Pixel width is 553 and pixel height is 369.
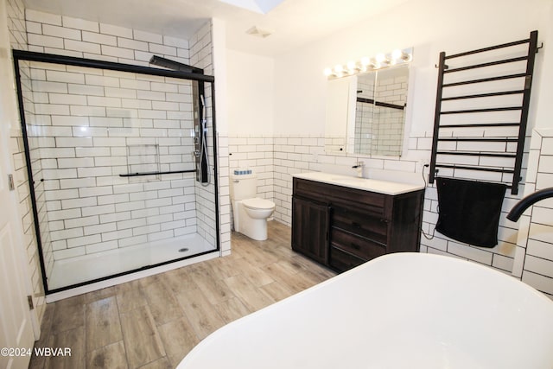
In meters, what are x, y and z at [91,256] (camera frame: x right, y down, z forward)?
(-1.92, 0.74, 2.83)

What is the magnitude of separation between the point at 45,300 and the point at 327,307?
220cm

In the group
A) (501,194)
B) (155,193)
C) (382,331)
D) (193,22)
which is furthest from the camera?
(155,193)

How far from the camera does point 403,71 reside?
2.40 metres

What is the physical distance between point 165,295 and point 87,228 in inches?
49.1

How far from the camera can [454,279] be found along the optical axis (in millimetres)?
1579

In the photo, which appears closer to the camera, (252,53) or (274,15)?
(274,15)

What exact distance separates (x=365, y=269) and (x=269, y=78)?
3193 mm

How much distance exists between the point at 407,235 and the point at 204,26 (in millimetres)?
2760

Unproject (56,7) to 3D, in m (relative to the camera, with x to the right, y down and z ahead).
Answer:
(-1.91, -1.54, 2.37)

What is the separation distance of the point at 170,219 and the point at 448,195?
2.89m

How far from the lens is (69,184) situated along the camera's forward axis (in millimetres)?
2697

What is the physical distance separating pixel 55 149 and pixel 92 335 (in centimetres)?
178

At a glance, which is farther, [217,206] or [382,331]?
[217,206]

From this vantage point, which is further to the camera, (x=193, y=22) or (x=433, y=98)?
(x=193, y=22)

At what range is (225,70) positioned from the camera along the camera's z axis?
109 inches

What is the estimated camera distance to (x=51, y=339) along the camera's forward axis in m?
1.78

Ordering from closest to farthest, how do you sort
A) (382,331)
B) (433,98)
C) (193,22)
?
(382,331)
(433,98)
(193,22)

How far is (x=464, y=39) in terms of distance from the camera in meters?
2.03

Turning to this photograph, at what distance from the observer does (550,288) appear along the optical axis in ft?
5.35

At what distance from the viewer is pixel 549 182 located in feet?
5.22

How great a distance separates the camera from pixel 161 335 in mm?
1833

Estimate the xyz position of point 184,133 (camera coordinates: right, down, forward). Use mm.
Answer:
(-1091, -605, 3242)
